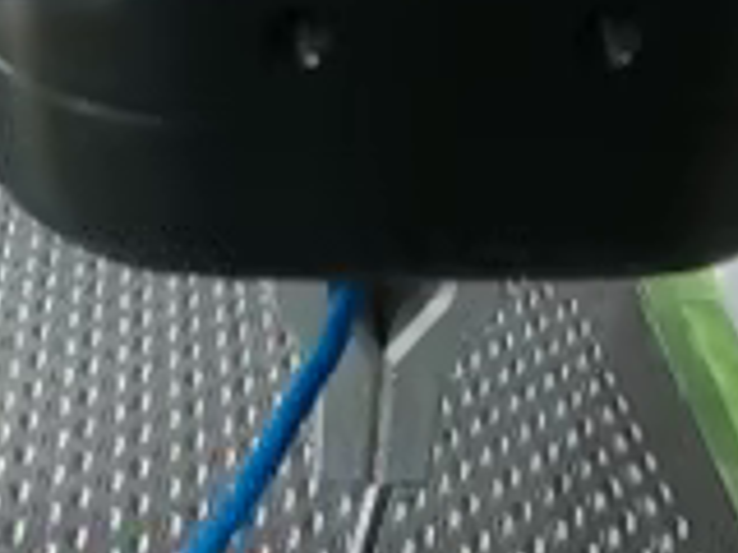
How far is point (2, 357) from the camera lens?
519 millimetres

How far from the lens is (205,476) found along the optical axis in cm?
48.6

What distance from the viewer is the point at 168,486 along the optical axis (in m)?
0.476

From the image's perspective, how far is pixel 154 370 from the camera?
21.01 inches

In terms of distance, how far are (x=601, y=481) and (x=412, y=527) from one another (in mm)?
90

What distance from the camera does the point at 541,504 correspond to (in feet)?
1.687

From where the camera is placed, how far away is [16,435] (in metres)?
0.479

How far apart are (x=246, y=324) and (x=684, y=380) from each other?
7.64 inches

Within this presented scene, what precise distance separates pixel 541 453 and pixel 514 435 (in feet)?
0.045

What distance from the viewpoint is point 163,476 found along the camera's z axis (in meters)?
0.478

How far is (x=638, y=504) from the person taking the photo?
0.530m

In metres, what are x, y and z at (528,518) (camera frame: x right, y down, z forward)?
(0.057, 0.087, 0.505)

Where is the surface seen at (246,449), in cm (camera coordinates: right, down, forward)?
(-4.4, 6.3, 50.5)

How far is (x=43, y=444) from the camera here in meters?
0.481

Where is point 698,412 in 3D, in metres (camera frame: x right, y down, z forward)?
(0.138, 0.058, 0.599)
